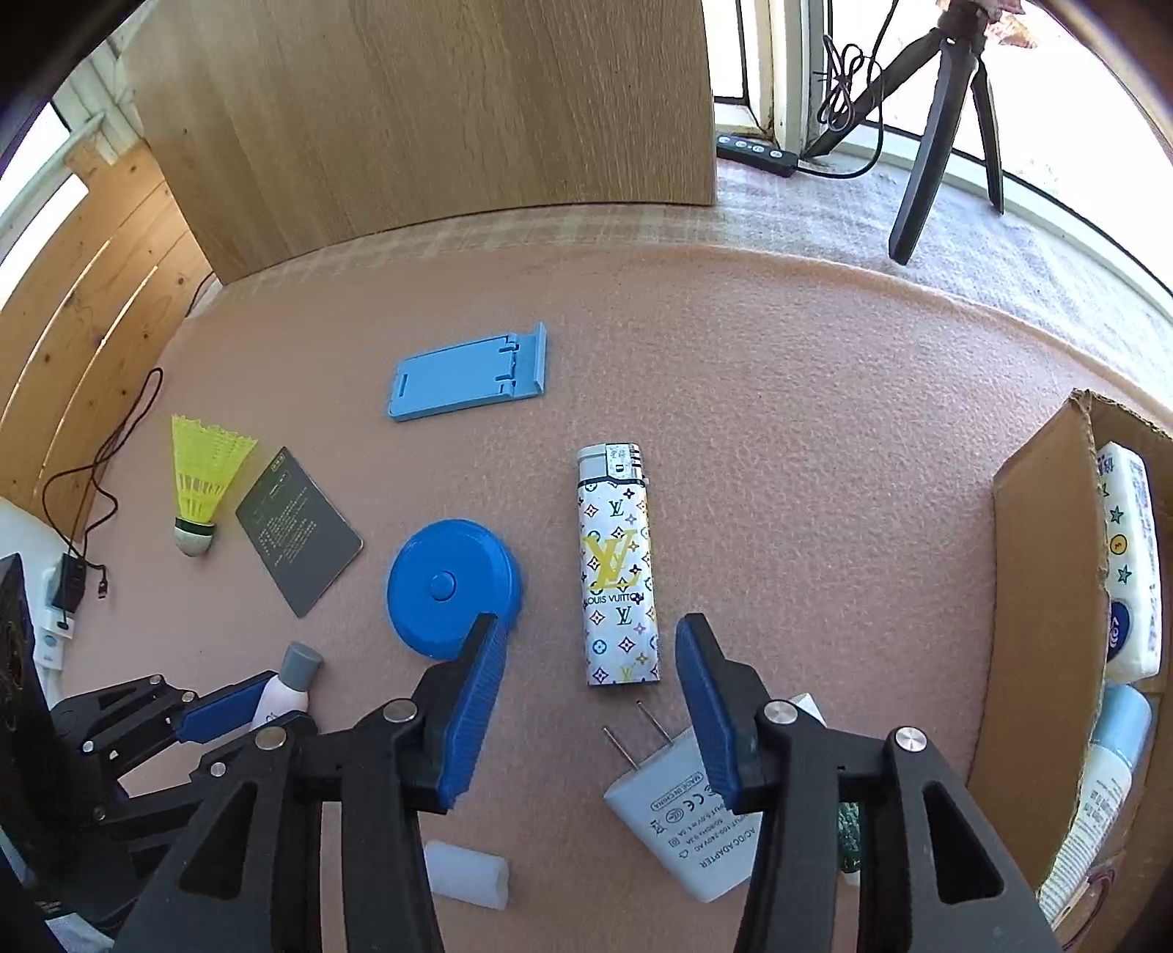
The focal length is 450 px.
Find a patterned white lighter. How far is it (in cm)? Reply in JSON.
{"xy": [618, 565], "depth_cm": 14.1}
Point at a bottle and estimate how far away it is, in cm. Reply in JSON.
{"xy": [283, 701], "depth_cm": 14.2}
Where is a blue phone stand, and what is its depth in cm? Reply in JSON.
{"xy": [470, 378], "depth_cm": 19.2}
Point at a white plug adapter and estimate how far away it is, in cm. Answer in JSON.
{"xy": [675, 814], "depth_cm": 9.9}
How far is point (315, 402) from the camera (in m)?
0.220
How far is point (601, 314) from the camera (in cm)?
19.7
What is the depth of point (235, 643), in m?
0.173
